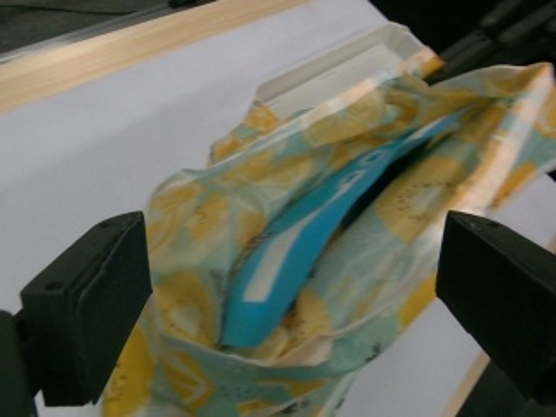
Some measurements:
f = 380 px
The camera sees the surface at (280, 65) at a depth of 0.51 m.
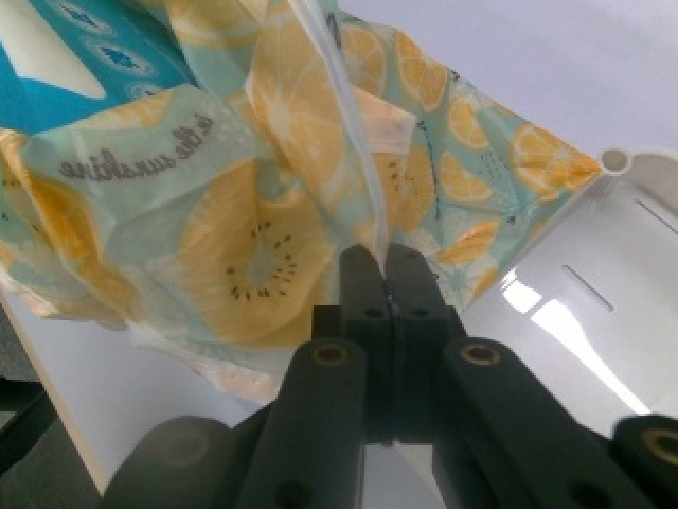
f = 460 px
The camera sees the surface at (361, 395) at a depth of 0.06 m.
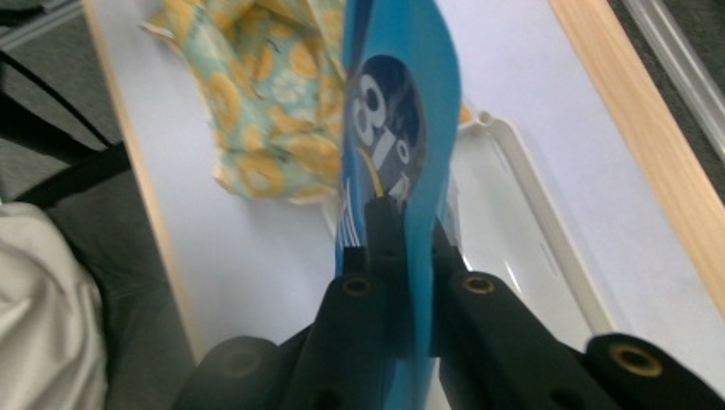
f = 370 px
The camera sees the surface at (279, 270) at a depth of 0.41 m.
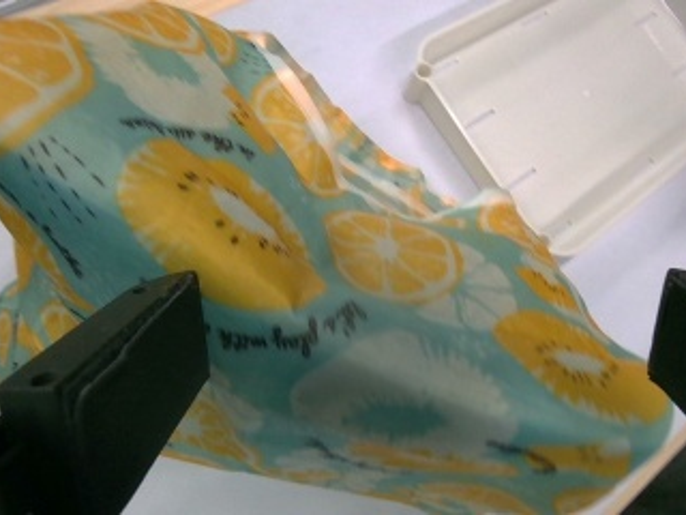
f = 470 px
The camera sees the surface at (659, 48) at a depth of 0.44 m.
